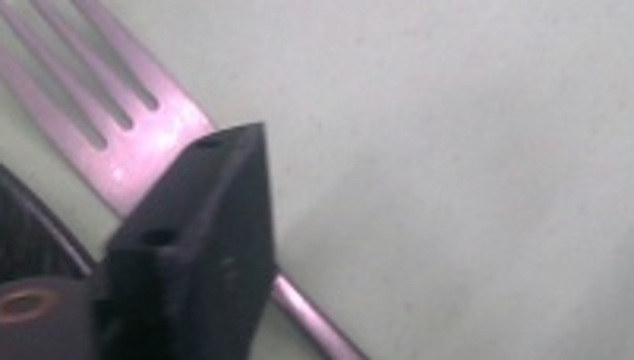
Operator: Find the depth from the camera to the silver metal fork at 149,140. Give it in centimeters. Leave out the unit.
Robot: 13.4
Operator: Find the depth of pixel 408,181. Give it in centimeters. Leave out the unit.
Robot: 13.1
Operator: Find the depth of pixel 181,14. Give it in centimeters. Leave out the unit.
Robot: 14.0
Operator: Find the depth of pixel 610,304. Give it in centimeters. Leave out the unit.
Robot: 12.4
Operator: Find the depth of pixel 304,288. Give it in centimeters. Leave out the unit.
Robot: 12.5
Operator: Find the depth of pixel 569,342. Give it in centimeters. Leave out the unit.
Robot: 12.2
